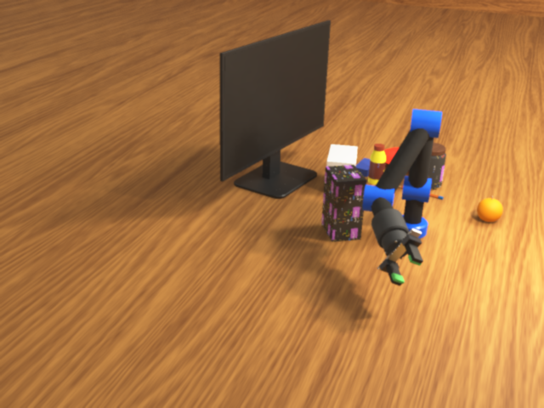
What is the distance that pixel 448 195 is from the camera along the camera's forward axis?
1.900 metres

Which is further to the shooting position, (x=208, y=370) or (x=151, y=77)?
(x=151, y=77)

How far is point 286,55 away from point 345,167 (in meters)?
0.384

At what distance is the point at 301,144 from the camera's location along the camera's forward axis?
2.226m

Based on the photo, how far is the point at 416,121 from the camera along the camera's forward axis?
4.914 ft

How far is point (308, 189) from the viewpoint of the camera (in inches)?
74.91

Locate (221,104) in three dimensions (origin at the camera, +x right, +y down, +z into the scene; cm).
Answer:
(-12.2, -23.9, 162.6)

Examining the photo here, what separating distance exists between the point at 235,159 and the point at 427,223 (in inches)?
20.05

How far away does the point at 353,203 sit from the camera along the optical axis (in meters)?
1.600

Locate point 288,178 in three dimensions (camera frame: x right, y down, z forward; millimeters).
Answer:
(48, -75, 1948)

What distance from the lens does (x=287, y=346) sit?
1.268 metres

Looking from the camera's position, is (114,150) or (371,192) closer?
(371,192)

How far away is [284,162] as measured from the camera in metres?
2.051

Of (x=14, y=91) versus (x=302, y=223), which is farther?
(x=14, y=91)

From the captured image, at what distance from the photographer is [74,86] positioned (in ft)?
8.988

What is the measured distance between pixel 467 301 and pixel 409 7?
3647mm

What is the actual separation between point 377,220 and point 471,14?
3.523m
